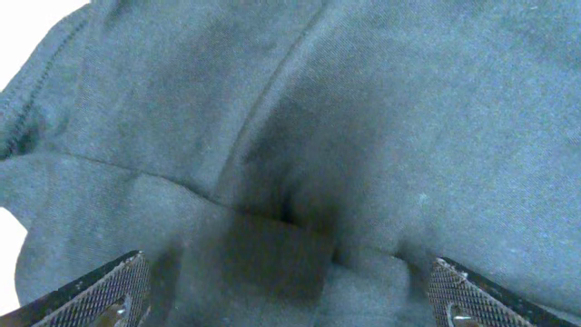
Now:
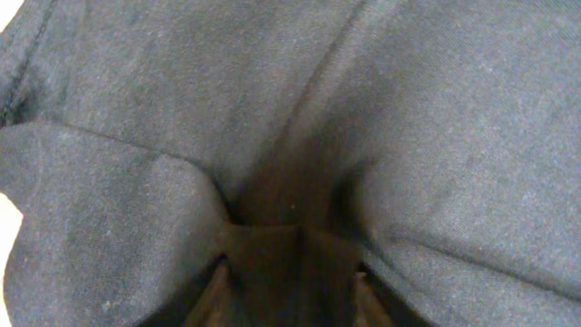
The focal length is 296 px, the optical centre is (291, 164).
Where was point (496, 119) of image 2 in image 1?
[395, 136]
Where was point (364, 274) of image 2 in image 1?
on the gripper
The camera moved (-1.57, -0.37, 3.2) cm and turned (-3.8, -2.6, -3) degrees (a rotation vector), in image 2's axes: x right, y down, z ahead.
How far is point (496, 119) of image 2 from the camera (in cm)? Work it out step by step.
In image 1: (395, 136)
Lens distortion: small
Corrected for the turn = (395, 136) rotated by (3.8, 2.6, 3) degrees = (413, 121)
Shift in x = 413 − 496 = -83 px
Pixels from centre = 413 − 291 = 122 px
Depth = (focal length × move right − pixels from centre × move ahead) ÷ shift = (296 × (-1.57) − 122 × 3.2) ÷ (-83) = (-464.72 − 390.4) ÷ (-83) = -855.12 ÷ (-83) = 10.3 cm
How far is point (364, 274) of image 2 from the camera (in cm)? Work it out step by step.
In image 1: it moves with the camera, so can't triangulate
Depth ≈ 7.7 cm
